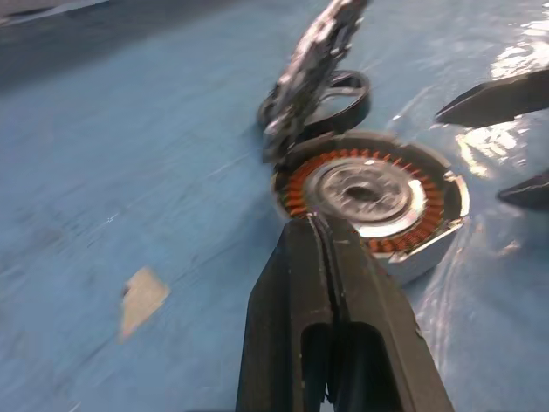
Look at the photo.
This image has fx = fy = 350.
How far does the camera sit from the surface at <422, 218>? I'd estimate 16.1 centimeters.
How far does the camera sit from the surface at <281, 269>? I'd estimate 7.2 centimeters.
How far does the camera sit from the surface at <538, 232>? I'd estimate 18.6 centimeters.
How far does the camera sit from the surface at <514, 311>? I'd estimate 15.4 centimeters.
